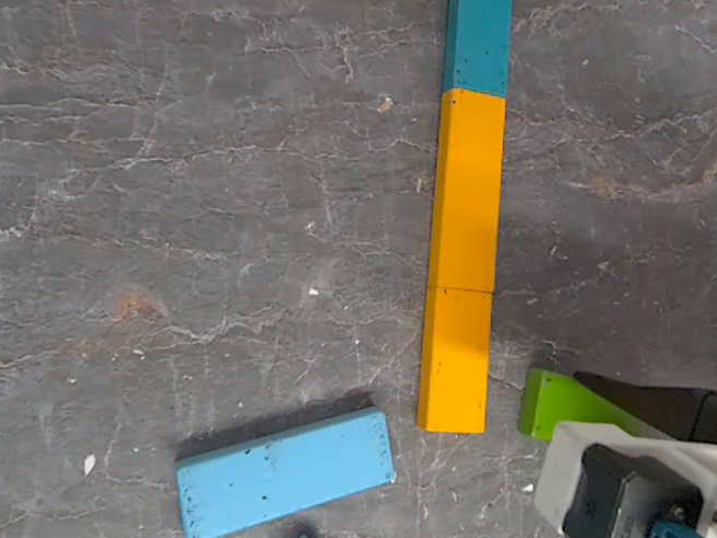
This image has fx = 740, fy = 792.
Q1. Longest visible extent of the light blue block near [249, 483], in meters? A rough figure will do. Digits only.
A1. 0.09

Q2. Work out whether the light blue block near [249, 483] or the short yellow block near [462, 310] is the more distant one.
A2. short yellow block

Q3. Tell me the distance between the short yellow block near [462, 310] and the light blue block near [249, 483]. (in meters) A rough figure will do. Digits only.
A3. 0.11

